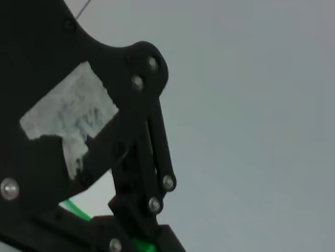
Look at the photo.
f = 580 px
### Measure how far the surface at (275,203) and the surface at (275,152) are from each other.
approximately 4 cm

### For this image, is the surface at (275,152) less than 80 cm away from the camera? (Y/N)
Y

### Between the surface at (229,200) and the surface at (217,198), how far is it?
approximately 1 cm

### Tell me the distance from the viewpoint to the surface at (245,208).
approximately 47 cm

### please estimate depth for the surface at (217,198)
approximately 49 cm

